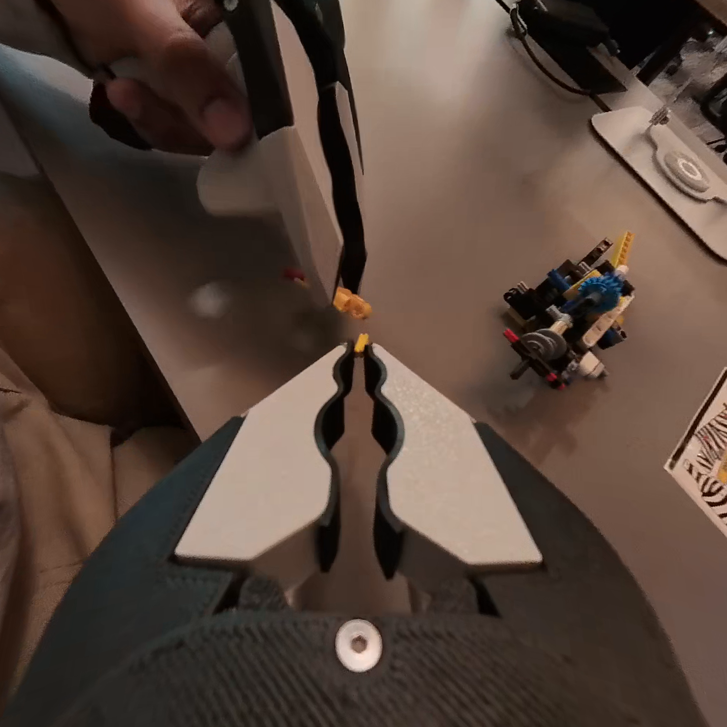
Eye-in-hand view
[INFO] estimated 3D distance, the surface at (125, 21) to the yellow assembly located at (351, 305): 5.3 inches
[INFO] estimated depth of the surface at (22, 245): 8.5 inches
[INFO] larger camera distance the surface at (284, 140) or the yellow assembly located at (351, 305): the yellow assembly located at (351, 305)
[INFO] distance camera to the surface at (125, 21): 5.9 inches
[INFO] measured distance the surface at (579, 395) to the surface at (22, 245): 13.6 inches
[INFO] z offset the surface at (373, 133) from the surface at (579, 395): 2.2 inches
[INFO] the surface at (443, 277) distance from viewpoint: 10.3 inches
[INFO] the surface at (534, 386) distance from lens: 9.6 inches
